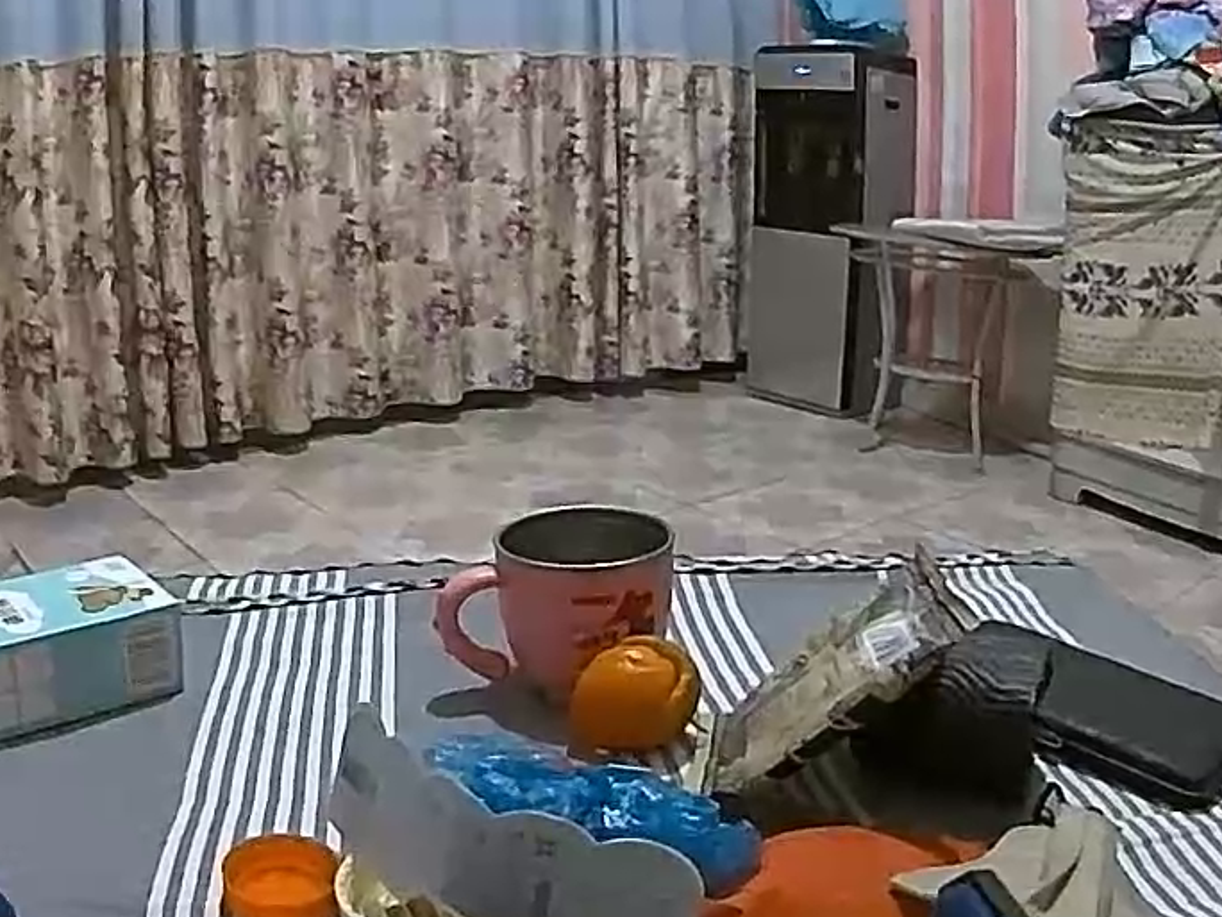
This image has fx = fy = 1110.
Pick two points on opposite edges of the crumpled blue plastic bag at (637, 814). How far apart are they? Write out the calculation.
Actual size ≈ 10.4 cm
Opposite edges: (440, 740), (756, 859)
Size in the image = sqrt((756 - 440)^2 + (859 - 740)^2) = 338 px
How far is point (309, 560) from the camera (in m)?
2.001
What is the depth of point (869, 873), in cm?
32.9
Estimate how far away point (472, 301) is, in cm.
284.0
